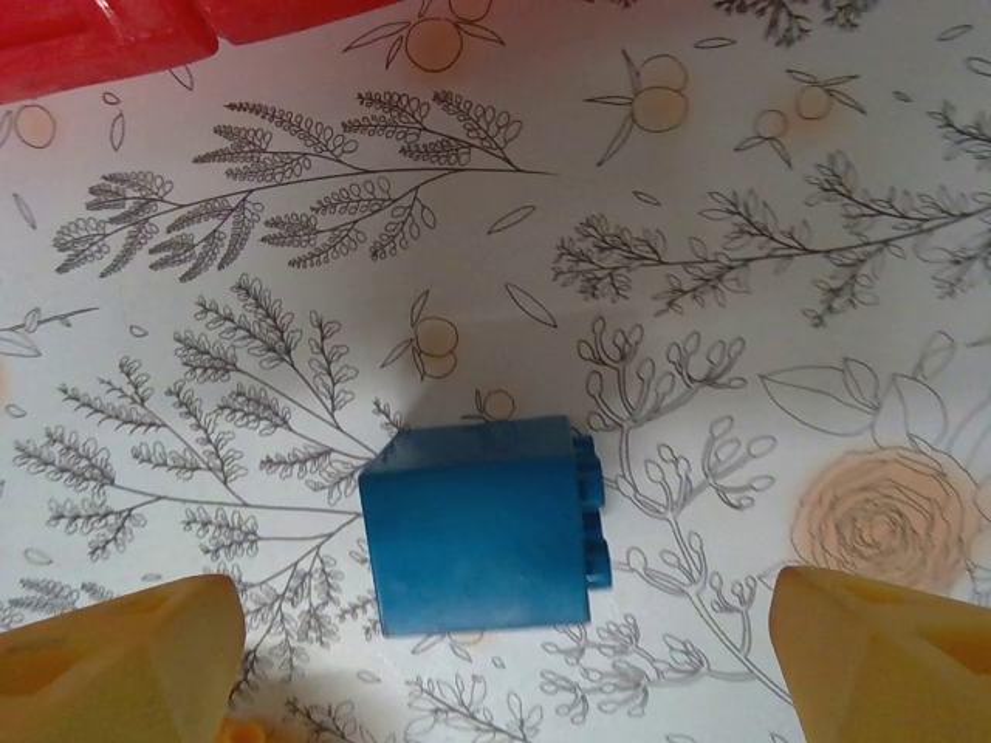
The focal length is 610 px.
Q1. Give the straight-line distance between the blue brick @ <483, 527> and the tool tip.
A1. Roughly 1.5 centimeters

